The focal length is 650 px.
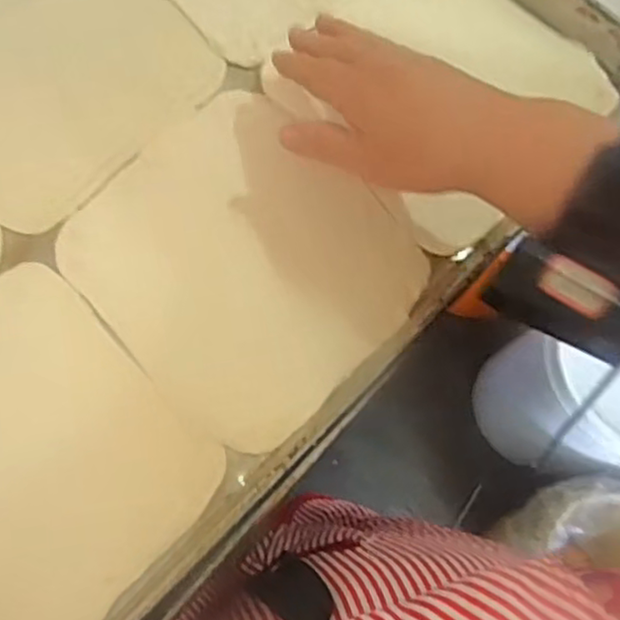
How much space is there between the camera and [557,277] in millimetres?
320

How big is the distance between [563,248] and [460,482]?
1086 millimetres

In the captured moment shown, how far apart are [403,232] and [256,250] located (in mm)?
93

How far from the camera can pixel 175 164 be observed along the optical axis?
1.358ft

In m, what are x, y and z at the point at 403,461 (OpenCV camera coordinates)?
(0.167, 0.295, 1.323)

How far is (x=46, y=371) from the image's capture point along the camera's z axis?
0.359 metres

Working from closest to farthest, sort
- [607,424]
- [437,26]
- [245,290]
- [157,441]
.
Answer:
[157,441]
[245,290]
[437,26]
[607,424]

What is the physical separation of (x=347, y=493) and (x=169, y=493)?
0.989m

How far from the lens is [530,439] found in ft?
3.944

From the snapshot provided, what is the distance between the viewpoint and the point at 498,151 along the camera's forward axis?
32.8 centimetres

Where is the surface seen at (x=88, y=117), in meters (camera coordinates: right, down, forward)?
(-0.152, -0.131, 0.417)

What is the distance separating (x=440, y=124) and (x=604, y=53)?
0.232 m

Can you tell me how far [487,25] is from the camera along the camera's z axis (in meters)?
0.490

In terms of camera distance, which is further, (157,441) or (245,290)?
(245,290)

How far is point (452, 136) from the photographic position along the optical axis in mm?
331

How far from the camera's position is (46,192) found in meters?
0.393

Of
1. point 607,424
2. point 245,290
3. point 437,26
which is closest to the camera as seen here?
point 245,290

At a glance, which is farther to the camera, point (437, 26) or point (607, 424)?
point (607, 424)

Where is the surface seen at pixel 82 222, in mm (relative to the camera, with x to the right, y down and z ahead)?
(-146, -56, 389)

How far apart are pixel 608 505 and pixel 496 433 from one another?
0.858 feet

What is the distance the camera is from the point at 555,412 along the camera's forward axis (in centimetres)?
108.1

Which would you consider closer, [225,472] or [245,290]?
[225,472]

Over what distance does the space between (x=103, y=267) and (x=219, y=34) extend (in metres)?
0.192
